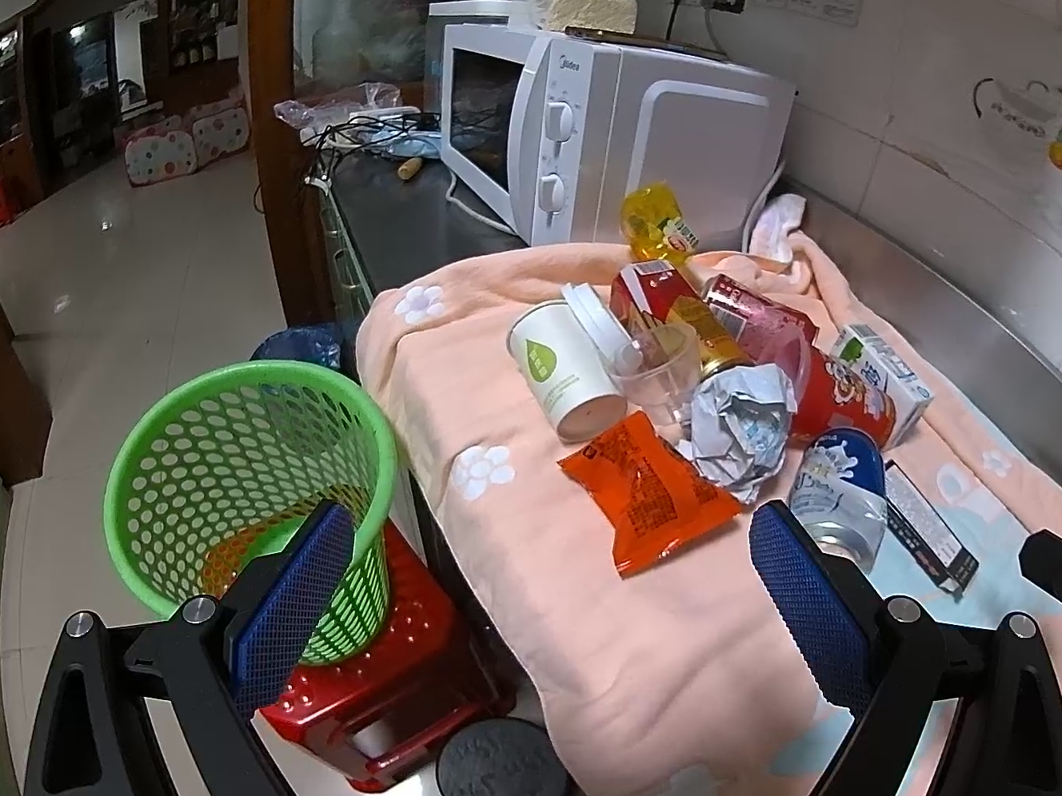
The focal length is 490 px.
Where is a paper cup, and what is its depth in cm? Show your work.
Pixel: (564, 378)
Edge pixels: (531, 391), (601, 351)
Span in pixels = sqrt((601 - 531)**2 + (391 - 351)**2) = 81 px
Real span ~ 5.4 cm
Distance from the camera = focal length * real span / span in pixels = 490 * 5.4 / 81 = 32.7 cm
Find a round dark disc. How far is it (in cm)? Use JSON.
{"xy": [501, 774], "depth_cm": 55.9}
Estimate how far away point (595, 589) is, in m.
0.264
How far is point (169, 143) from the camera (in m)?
2.595
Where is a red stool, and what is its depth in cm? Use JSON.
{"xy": [389, 682], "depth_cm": 44.2}
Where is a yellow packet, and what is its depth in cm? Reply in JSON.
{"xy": [656, 226], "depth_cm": 42.5}
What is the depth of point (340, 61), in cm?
91.9
